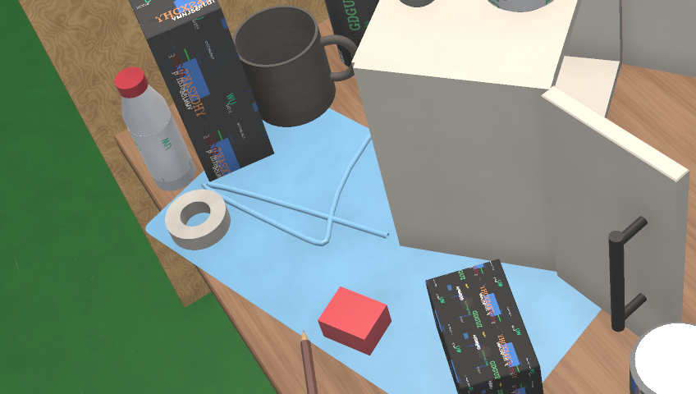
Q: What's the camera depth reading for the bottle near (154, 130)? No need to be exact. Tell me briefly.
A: I'd estimate 1.15 m.
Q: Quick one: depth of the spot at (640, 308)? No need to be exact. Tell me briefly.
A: Depth: 0.97 m.
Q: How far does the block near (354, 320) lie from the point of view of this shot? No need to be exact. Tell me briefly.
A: Around 1.04 m.
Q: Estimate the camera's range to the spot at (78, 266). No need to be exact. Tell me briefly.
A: 2.02 m, roughly.
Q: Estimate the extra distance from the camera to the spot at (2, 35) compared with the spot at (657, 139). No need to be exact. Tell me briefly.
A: It's 1.32 m farther away.
